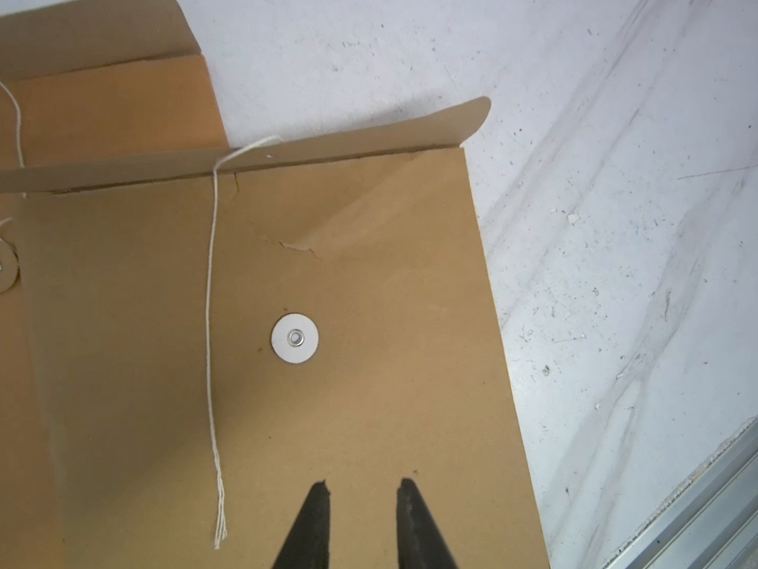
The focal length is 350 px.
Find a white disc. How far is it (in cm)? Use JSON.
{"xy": [296, 332], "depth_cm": 17.9}
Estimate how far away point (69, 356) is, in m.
0.154
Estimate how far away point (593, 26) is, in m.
0.242
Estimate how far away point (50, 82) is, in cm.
15.9
